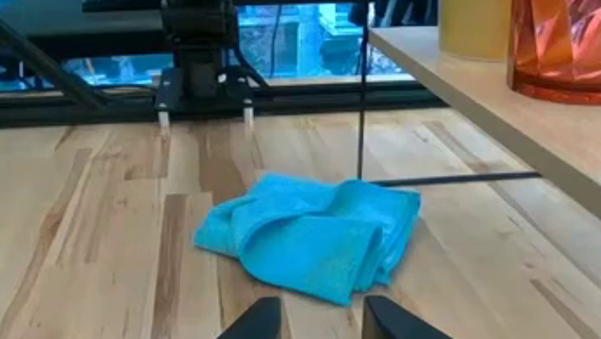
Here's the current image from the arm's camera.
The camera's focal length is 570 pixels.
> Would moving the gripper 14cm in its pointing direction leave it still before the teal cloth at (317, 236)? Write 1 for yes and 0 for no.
1
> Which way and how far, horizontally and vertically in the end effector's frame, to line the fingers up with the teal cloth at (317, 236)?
right 2.0cm, down 9.8cm
